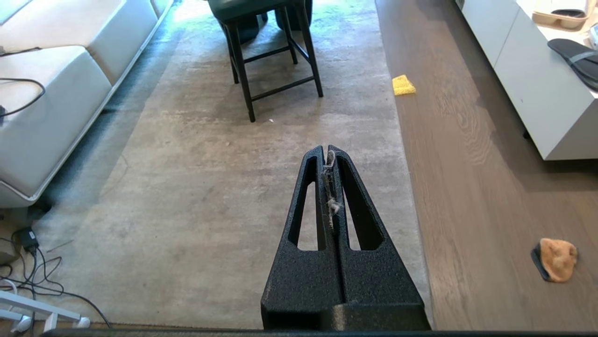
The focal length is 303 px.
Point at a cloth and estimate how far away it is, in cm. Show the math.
Position in the image: (556, 259)
Edge pixels: (551, 281), (556, 239)
Size in pixels = √((556 − 551)² + (281 − 239)²) = 42 px
Actual size ≈ 14.0 cm
Distance from the camera = focal length × actual size / size in pixels = 303 × 14.0 / 42 = 101.0 cm
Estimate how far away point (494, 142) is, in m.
1.352
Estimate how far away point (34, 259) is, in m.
1.284
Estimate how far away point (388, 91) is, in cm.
164.0
